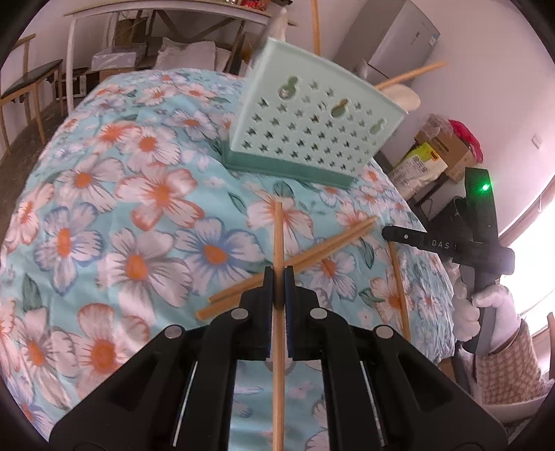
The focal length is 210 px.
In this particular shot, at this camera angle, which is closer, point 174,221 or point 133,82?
point 174,221

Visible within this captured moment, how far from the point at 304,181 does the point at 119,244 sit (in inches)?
8.26

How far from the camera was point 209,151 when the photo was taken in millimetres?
215

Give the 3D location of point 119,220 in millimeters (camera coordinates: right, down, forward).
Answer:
(-116, 0, 124)

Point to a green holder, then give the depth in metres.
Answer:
(312,128), 0.205 metres

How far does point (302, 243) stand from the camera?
0.621 feet

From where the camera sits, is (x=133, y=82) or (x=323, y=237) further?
(x=133, y=82)

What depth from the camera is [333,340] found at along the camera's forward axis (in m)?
0.063

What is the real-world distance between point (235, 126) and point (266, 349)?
19.6 centimetres

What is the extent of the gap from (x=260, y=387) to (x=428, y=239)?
0.200 m

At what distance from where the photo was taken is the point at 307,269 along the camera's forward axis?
17.5 centimetres

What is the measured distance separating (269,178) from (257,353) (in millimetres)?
190

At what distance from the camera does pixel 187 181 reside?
0.563 ft

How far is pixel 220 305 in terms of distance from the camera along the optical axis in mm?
126

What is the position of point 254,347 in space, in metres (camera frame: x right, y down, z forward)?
(-0.009, 0.045, 0.065)

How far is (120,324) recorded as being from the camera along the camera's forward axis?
0.294 ft

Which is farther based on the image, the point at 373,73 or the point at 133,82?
the point at 373,73

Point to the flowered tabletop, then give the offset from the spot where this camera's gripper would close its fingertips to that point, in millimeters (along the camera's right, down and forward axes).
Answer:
[114, 215], offset (-122, -39, -6)

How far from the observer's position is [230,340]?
0.063 meters
